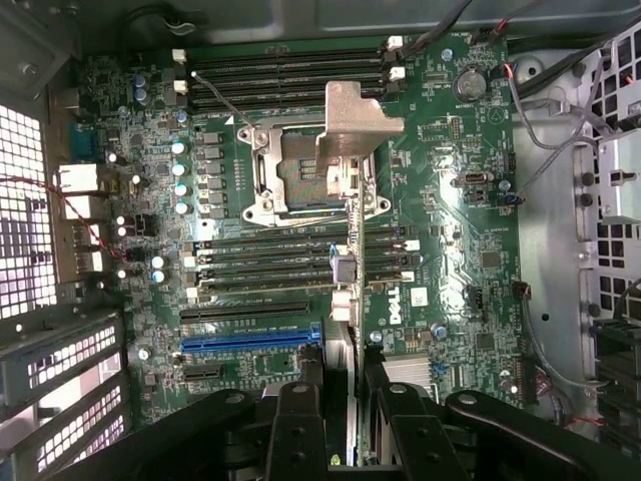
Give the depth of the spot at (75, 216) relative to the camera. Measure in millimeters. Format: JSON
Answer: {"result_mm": 249}
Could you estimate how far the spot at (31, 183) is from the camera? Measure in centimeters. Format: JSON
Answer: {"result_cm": 22.4}
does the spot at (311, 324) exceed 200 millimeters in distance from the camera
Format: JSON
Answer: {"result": true}
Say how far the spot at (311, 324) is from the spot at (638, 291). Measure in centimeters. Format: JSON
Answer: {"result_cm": 21.8}
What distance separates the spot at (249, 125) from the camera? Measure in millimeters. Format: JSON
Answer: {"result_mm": 273}
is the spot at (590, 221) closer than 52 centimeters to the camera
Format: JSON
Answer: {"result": true}
